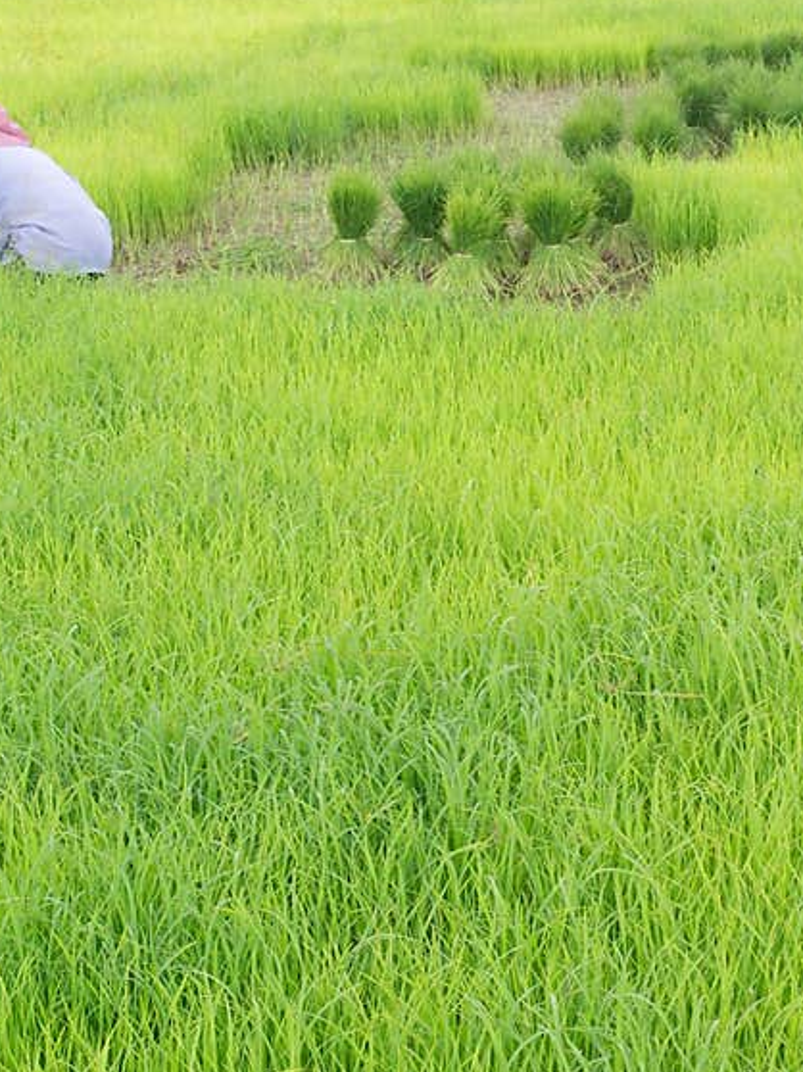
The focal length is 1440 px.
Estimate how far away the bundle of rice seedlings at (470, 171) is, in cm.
625.8
